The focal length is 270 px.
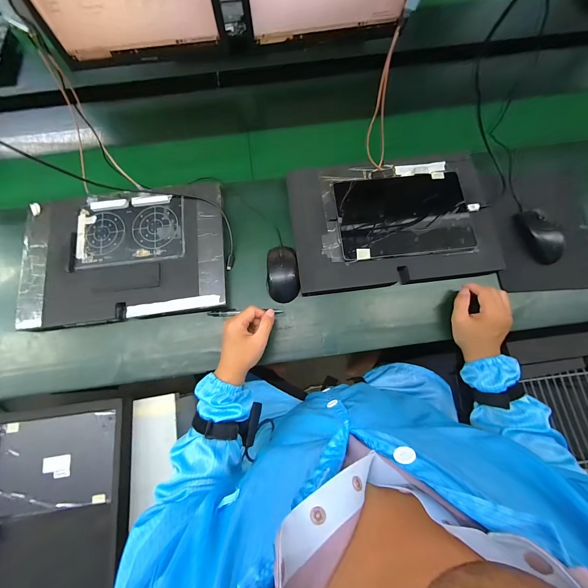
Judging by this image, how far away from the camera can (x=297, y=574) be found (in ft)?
0.579

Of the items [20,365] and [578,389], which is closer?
[20,365]

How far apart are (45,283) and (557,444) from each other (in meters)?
0.893

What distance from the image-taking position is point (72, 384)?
19.06 inches

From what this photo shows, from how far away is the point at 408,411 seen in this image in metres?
0.435

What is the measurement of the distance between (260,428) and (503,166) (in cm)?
73.4

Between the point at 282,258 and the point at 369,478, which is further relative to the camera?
the point at 282,258

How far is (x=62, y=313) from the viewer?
1.618 ft

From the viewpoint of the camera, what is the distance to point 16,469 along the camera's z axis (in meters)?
0.543

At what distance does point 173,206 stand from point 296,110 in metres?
0.438

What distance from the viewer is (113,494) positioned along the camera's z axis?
507mm

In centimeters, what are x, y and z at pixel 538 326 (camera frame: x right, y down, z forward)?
(47.2, 6.3, 52.9)

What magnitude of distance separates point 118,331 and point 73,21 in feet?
2.068

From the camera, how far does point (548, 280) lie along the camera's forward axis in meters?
0.576

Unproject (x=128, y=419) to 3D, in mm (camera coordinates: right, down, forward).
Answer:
(-346, 261, 566)

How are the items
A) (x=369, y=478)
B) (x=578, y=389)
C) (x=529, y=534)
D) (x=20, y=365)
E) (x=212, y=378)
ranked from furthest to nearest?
(x=578, y=389) > (x=20, y=365) > (x=212, y=378) > (x=369, y=478) > (x=529, y=534)

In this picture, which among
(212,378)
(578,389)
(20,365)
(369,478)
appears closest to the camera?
(369,478)

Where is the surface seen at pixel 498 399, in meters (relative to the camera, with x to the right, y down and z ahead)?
(0.323, 0.166, 0.435)

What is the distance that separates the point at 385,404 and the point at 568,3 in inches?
50.42

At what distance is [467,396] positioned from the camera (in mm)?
494

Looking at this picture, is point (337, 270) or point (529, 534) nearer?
point (529, 534)

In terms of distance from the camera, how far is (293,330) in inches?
19.96

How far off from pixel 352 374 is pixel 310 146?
2.640 feet
